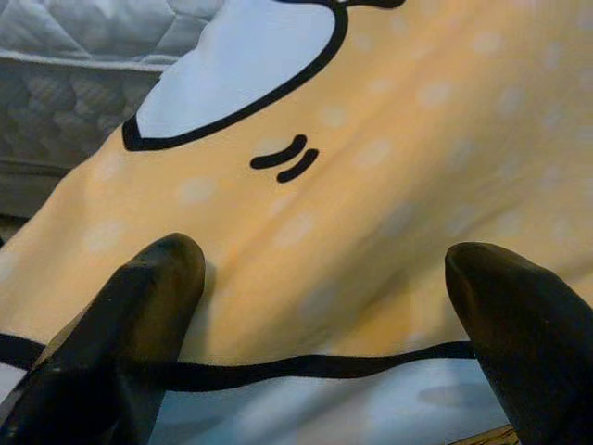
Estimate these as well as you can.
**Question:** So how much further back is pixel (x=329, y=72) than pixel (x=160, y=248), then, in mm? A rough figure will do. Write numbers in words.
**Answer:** forty-eight millimetres

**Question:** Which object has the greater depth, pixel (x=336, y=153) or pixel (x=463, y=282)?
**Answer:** pixel (x=336, y=153)

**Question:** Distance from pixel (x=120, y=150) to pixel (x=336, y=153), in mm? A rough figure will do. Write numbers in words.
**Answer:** seventy-seven millimetres

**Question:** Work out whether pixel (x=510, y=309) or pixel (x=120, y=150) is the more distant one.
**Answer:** pixel (x=120, y=150)

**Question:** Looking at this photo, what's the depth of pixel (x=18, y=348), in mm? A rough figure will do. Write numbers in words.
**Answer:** ninety-seven millimetres

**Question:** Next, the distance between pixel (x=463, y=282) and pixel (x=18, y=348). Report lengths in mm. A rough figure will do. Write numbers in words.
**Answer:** one hundred fourteen millimetres

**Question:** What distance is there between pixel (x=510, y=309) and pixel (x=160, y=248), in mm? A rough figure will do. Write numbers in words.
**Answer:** seventy-six millimetres

